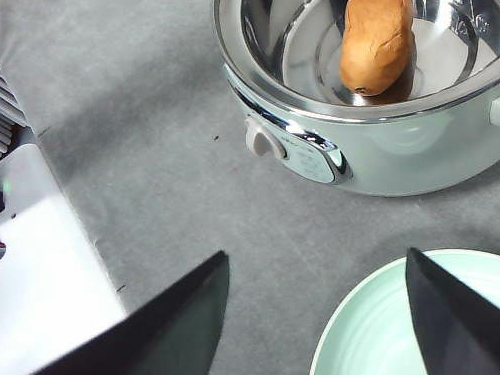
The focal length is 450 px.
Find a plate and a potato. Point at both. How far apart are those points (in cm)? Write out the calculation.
Plate: at (368, 357), depth ≈ 32.0 cm
Potato: at (379, 13), depth ≈ 32.5 cm
Offset in the image plane ≈ 24.5 cm
Depth offset = 32.5 − 32.0 = 0.5 cm
Distance = √(offset in the image plane² + depth offset²) = √(24.5² + 0.5²) = 24.5 cm
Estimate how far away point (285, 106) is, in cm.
27.7
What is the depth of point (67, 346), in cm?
38.6
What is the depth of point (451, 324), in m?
0.091
